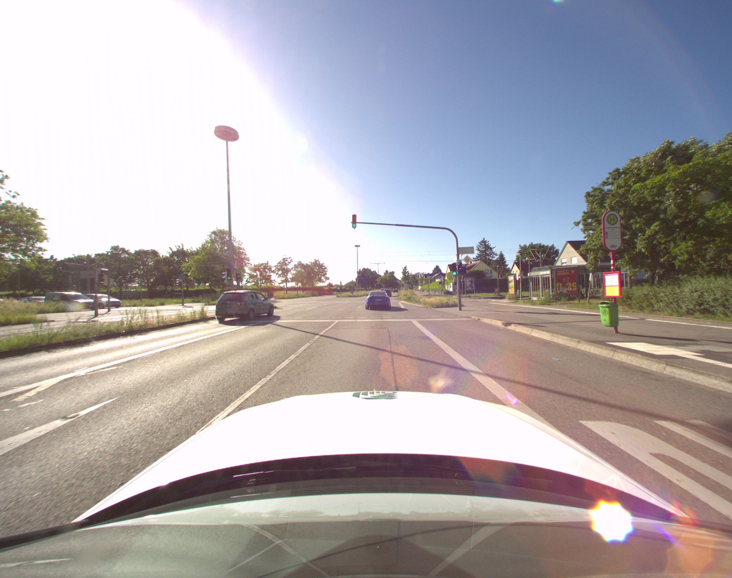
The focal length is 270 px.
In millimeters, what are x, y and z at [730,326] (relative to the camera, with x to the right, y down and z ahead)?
(11116, 1193, 8476)

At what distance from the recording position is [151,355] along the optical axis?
253 inches

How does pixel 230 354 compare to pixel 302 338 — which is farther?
pixel 302 338

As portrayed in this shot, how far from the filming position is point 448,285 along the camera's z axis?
54.7 meters

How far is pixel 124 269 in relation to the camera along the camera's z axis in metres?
57.0

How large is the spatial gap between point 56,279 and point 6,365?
7696cm

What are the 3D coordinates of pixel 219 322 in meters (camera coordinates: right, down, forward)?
(-7.26, 1.66, 13.09)

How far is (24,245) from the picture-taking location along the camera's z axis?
21.9m

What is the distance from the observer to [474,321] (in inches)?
476

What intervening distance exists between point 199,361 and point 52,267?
257ft

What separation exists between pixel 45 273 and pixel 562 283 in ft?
311

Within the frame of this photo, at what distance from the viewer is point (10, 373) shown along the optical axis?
5.01 meters

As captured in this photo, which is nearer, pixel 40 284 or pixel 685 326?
pixel 685 326

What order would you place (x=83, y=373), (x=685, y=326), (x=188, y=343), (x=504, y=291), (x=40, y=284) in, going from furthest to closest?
(x=40, y=284) > (x=504, y=291) > (x=685, y=326) > (x=188, y=343) > (x=83, y=373)

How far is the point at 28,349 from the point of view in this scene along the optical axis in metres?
7.15

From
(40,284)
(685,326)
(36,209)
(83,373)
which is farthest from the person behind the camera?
(40,284)

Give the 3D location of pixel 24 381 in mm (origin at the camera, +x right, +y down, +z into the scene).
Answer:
(-5742, 1531, 4533)

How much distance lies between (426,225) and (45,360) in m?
17.1

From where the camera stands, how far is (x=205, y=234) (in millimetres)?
50043

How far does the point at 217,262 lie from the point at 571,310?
53.1 m

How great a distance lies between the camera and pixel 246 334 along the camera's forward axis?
30.3ft

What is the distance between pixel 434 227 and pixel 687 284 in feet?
38.1

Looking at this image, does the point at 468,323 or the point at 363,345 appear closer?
the point at 363,345
